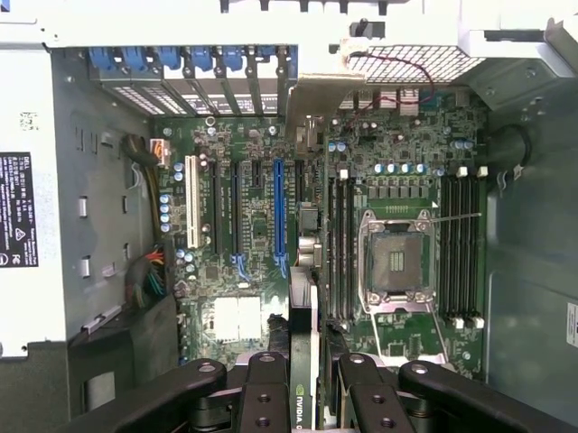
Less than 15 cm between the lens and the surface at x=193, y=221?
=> No.
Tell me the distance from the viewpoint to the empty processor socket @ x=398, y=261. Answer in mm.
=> The camera is 351 mm from the empty processor socket @ x=398, y=261.
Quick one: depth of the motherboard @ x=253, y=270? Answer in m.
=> About 0.349 m from the camera.
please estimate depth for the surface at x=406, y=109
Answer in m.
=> 0.316 m from the camera.
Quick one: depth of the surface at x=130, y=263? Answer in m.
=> Looks like 0.293 m.
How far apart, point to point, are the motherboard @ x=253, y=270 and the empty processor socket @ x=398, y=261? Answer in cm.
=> Somewhere around 14.4 cm.
